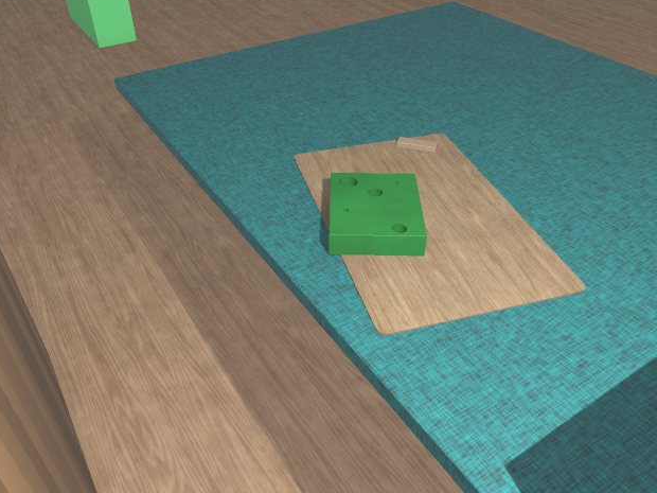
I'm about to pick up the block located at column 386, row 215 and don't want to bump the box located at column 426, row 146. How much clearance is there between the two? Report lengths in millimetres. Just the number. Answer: 132
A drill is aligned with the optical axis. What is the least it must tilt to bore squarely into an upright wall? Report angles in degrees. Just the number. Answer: 40
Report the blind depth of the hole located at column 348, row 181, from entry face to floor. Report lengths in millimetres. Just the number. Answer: 12
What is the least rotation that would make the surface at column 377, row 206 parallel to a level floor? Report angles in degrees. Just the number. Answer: 0
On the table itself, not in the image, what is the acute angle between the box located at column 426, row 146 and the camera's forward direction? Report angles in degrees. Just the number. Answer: 73
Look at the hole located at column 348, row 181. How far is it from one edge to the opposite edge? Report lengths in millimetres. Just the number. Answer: 29
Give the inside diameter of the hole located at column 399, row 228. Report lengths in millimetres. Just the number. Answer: 21
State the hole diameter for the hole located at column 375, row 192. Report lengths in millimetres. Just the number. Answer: 22
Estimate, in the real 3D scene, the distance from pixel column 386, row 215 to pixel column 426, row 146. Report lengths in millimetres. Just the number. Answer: 255
